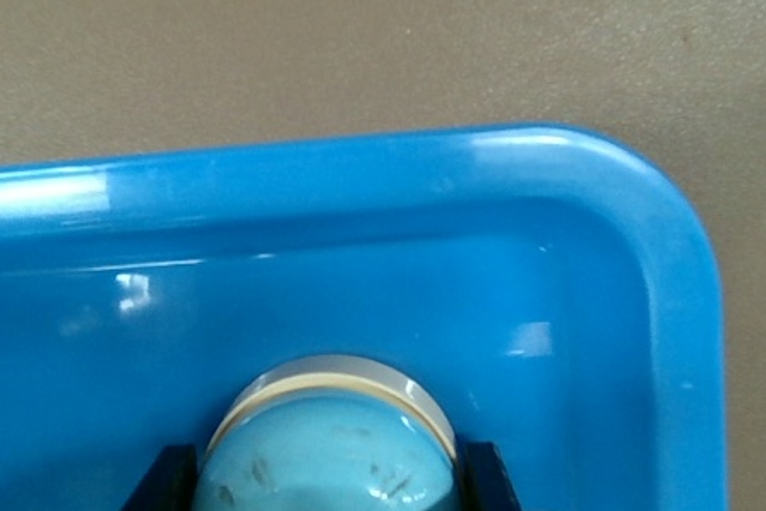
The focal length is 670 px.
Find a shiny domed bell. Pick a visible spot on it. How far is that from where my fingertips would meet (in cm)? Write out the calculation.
Where the fingertips would meet: at (328, 470), depth ≈ 16.4 cm
Shiny domed bell: at (328, 474), depth ≈ 12.6 cm
Ahead = object depth − fingertip depth = 12.6 − 16.4 = -3.8 cm
Right of the fingertips ≈ 0.2 cm
Down from the fingertips ≈ -1.3 cm
Distance = √(ahead² + right² + down²) = √((-3.8)² + 0.2² + (-1.3)²) = 4.0 cm
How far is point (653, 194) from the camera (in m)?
0.126
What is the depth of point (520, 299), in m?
0.156
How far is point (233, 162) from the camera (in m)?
0.125
